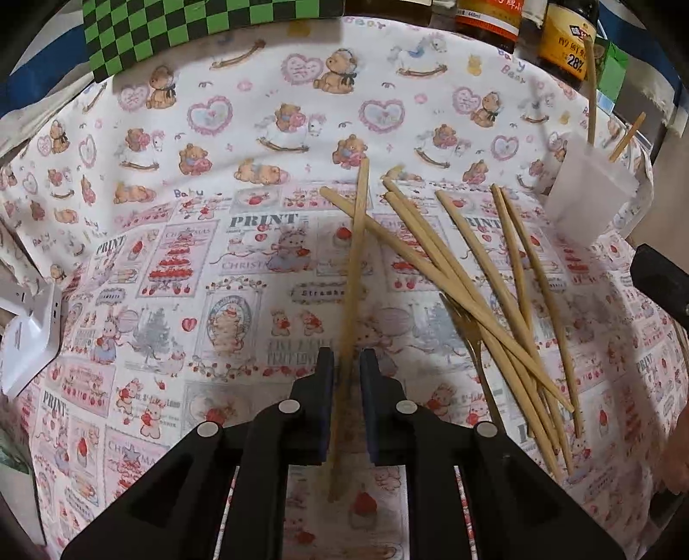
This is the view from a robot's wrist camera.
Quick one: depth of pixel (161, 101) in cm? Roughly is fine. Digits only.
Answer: 12
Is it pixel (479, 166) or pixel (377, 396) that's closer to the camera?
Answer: pixel (377, 396)
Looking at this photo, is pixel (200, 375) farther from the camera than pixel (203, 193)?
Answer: No
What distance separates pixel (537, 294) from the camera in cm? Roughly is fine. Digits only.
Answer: 16
